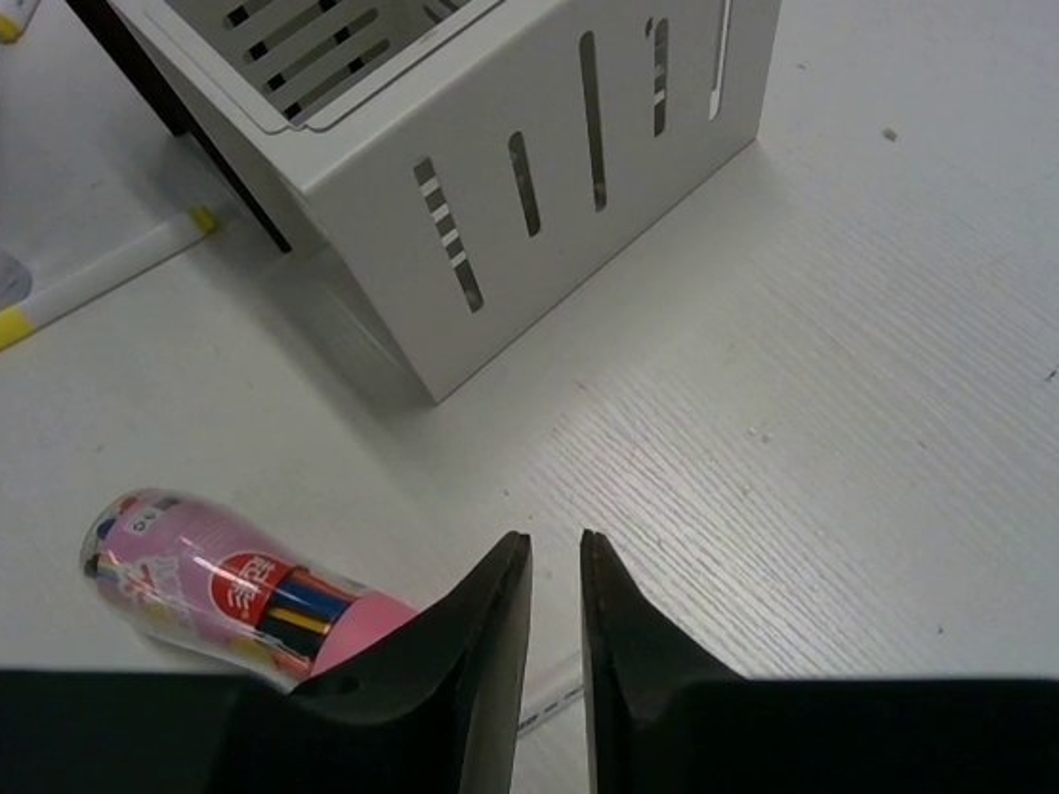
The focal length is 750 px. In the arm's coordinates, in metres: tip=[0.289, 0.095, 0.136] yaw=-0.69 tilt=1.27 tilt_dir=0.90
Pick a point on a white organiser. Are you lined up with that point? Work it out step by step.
White organiser: pixel (477, 147)
Where the gripper would land if lowered straight down: (596, 648)
Offset right in the image ≈ -0.028 m
Offset up in the image ≈ 0.126 m
Image right, in the arm's axes = (cos(yaw), sin(yaw)) = (cos(-0.69), sin(-0.69)) = (0.771, -0.637)
Image up, in the arm's axes = (-sin(yaw), cos(yaw)) = (0.637, 0.771)
Move = offset right × image right + offset up × image up = -0.028 × (0.771, -0.637) + 0.126 × (0.637, 0.771) = (0.059, 0.115) m
Target = tip + move = (0.289, 0.095) + (0.059, 0.115) = (0.348, 0.210) m
Length of the move = √(0.059² + 0.115²) = 0.129 m
Lined up (within 0.02 m)? 0.129 ≥ 0.02, so no
